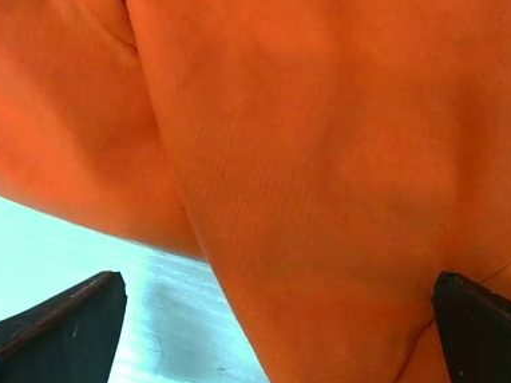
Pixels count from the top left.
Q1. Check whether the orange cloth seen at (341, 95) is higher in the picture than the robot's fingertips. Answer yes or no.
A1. yes

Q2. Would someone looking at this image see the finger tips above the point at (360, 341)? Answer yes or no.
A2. yes

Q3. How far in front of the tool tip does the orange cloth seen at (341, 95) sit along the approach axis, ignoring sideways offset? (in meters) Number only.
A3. 0.036

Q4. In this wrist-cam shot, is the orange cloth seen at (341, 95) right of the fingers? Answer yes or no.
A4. yes

